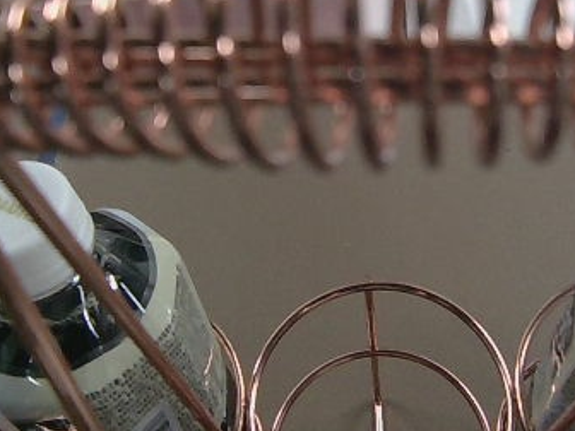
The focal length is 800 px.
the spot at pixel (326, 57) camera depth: 0.07 meters
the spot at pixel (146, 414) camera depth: 0.22 meters
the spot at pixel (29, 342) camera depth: 0.11 meters
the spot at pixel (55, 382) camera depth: 0.12 meters
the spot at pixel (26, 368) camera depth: 0.20 meters
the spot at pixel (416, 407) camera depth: 0.37 meters
